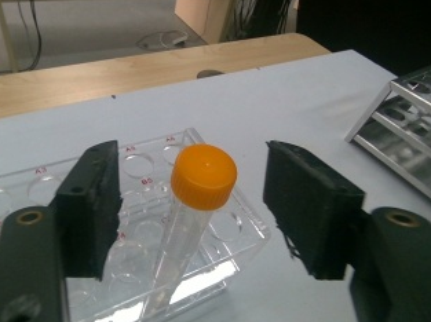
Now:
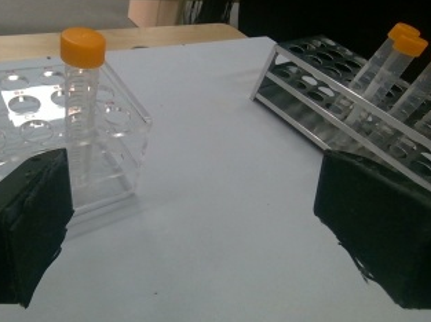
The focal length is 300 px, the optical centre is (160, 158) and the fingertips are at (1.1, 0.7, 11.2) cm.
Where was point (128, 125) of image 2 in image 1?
[240, 242]
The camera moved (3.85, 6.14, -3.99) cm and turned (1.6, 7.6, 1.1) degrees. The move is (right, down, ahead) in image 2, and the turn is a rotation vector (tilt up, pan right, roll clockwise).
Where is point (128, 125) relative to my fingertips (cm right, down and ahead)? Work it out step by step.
Match in image 1: (240, 242)
Lens distortion: small
Without the rotation = (240, 242) rotated by (-1.6, -7.6, -1.1) degrees = (201, 248)
Disparity in y = 248 − 125 = 123 px
Pixels from centre = 248 − 158 = 90 px
Depth = (focal length × move down − pixels from centre × move ahead) / disparity = (300 × 6.14 − 90 × (-3.99)) / 123 = (1842 − (-359.1)) / 123 = 2201.1 / 123 = 17.9 cm
Right of the camera = (x − centre x) × depth / focal length = (128 − 160) × 17.9 / 300 = -1.9 cm
Down from the camera = (y − centre y) × depth / focal length = (125 − 158) × 17.9 / 300 = -2.0 cm
Offset = (right, down, depth) − fingertips = (-1.9, -2.0, 17.9) − (1.1, 0.7, 11.2) = (-3.0, -2.7, 6.7) cm
Would closing now pinch that exact spot? no
